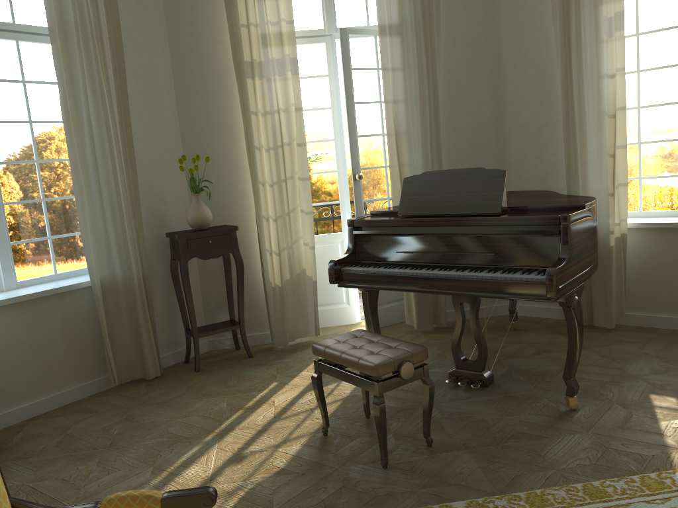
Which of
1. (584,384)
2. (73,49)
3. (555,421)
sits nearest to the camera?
(555,421)

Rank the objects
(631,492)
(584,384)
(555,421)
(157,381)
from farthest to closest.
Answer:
1. (157,381)
2. (584,384)
3. (555,421)
4. (631,492)

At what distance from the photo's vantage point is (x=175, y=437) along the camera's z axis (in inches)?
140

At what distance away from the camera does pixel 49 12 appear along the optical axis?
3.96 meters

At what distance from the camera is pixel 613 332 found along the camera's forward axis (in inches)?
186

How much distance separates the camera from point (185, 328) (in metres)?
4.89

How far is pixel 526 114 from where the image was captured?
16.8ft

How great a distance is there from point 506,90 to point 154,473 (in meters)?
4.14

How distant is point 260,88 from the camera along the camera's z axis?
4821mm

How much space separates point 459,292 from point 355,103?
2.43 meters

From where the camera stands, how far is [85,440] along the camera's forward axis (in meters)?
3.63

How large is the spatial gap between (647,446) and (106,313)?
3.65 m

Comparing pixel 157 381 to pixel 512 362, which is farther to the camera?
pixel 157 381

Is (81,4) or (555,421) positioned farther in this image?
(81,4)

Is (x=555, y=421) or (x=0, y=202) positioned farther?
(x=0, y=202)

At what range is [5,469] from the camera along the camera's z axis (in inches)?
131

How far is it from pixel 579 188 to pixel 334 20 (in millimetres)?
2590

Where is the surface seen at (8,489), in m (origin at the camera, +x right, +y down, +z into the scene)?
(-1.75, 1.25, 3.11)

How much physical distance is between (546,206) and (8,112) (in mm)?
3759

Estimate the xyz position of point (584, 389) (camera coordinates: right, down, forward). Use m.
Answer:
(1.54, 0.85, 3.69)

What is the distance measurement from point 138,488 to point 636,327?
3947 mm

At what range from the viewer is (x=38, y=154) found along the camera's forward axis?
14.5 feet

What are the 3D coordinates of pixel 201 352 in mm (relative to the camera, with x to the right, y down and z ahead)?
(-1216, 870, 5195)
